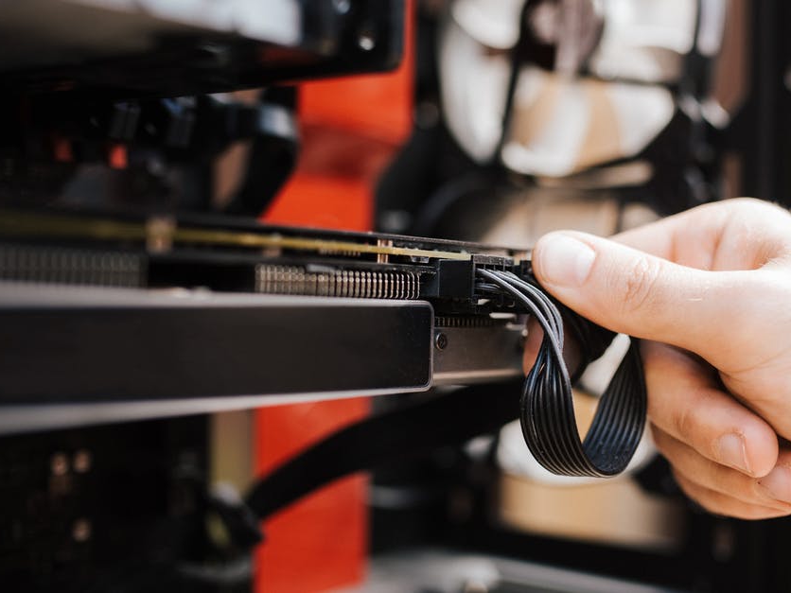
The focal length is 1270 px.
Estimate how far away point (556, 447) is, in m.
0.373
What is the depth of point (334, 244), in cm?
34.7
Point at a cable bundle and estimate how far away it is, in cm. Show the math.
Pixel: (558, 391)
Edge pixels: (510, 272), (612, 475)
Apparent span = sqrt((612 - 510)**2 + (475 - 272)**2) = 227 px
Real span ~ 6.8 cm
Distance from the camera = focal length * real span / apparent span = 1270 * 6.8 / 227 = 38.0 cm
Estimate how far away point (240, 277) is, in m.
0.329
